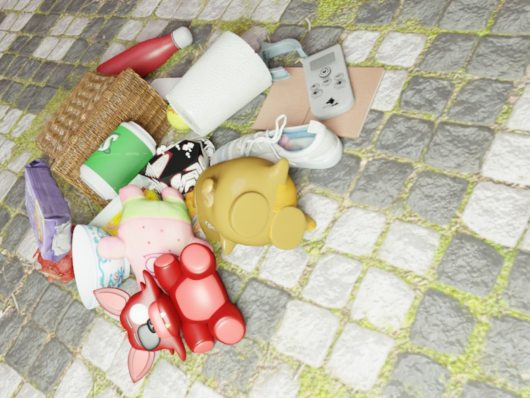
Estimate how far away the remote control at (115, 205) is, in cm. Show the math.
Edge pixels: (103, 229), (152, 181)
Physical size across the line of sight ≈ 13.2 cm
Apparent size = √((152 - 103)² + (229 - 181)²) = 69 px
Focal length ≈ 620 px
Distance = focal length × physical size / apparent size = 620 × 13.2 / 69 = 118.6 cm
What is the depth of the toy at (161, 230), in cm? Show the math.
Edge pixels: (99, 255), (186, 206)
Physical size across the line of sight ≈ 16.4 cm
Apparent size = √((186 - 99)² + (255 - 206)²) = 100 px
Distance = focal length × physical size / apparent size = 620 × 16.4 / 100 = 101.7 cm
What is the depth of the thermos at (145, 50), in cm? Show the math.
Edge pixels: (103, 74), (188, 28)
Physical size across the line of sight ≈ 21.9 cm
Apparent size = √((188 - 103)² + (74 - 28)²) = 97 px
Distance = focal length × physical size / apparent size = 620 × 21.9 / 97 = 140.0 cm
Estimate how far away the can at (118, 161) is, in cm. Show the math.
Edge pixels: (145, 130), (91, 188)
Physical size across the line of sight ≈ 15.1 cm
Apparent size = √((145 - 91)² + (188 - 130)²) = 79 px
Distance = focal length × physical size / apparent size = 620 × 15.1 / 79 = 118.5 cm
